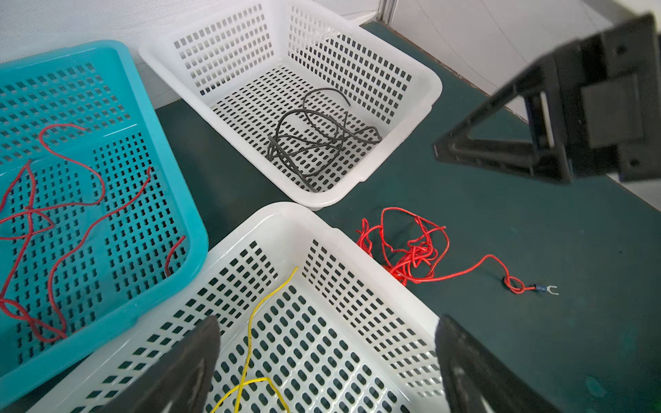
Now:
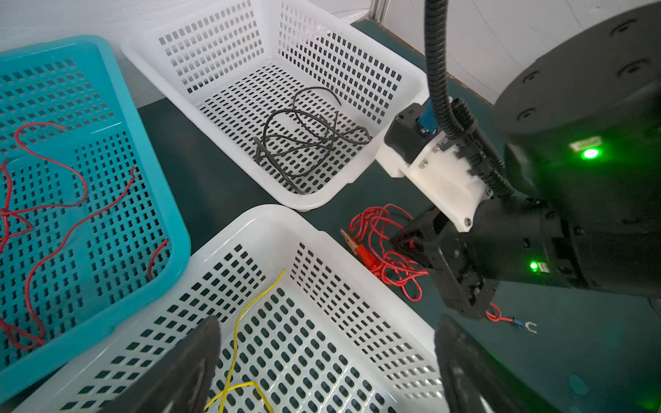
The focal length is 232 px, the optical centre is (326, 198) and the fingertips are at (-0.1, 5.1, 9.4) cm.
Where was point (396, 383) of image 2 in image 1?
[409, 381]
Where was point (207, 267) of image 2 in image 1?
[223, 263]
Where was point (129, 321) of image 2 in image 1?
[151, 313]
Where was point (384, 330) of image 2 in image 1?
[397, 326]
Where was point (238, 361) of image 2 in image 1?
[251, 357]
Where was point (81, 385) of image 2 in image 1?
[105, 375]
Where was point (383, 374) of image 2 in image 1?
[395, 372]
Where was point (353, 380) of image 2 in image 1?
[365, 377]
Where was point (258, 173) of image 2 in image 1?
[272, 171]
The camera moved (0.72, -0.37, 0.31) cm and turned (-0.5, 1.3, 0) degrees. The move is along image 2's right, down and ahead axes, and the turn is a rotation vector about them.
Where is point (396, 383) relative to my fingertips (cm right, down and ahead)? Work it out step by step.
Same point in image 1: (409, 381)
Lens distortion: small
With the camera's turn undone = (409, 381) rotated by (0.5, -1.3, 0) degrees = (403, 376)
Shift in x = 403 - 396 = 7 px, too small to triangulate
Depth ~ 22.1 cm
Right of the camera ~ 6.7 cm
Down from the camera ~ 16.6 cm
Offset = (right, down, depth) - fingertips = (6.7, 16.6, 22.1) - (-0.1, 5.1, 9.4) = (6.8, 11.5, 12.7) cm
If I closed now, would that point be between the fingertips? no
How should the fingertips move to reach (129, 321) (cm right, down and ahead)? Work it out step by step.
Same point in image 1: (151, 313)
Lens distortion: small
With the camera's turn undone = (151, 313) rotated by (0.5, -1.3, 0) degrees = (143, 312)
Shift in x = 143 - 129 = 14 px
Pixels from centre = 143 - 326 = -183 px
Depth = (focal length * move right - pixels from centre * move ahead) / shift = (232 * 0.72 - (-183) * 0.31) / 14 = (167.04 - (-56.73)) / 14 = 223.77 / 14 = 16.0 cm
Right of the camera ~ -13.6 cm
Down from the camera ~ 8.0 cm
Offset = (right, down, depth) - fingertips = (-13.6, 8.0, 16.0) - (-0.1, 5.1, 9.4) = (-13.5, 2.9, 6.6) cm
If I closed now, would that point be between the fingertips? no
